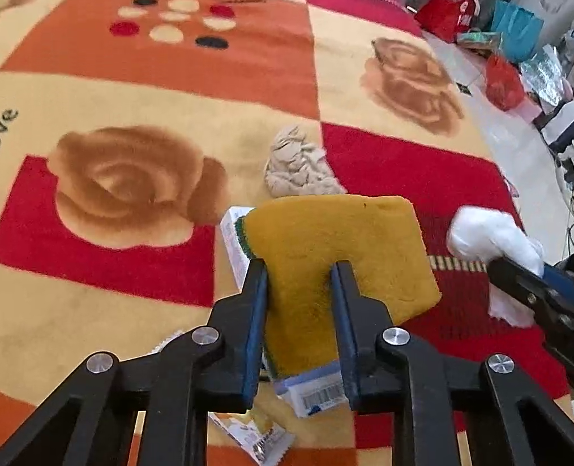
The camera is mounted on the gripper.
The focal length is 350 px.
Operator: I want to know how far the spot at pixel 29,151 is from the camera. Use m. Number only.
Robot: 0.21
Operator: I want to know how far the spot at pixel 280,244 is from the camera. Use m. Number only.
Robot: 0.12
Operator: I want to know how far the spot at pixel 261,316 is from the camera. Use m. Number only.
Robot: 0.09
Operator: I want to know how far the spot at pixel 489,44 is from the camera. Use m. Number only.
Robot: 1.57
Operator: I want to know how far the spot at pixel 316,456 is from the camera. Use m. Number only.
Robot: 0.17
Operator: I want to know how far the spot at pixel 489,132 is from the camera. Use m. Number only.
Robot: 1.34
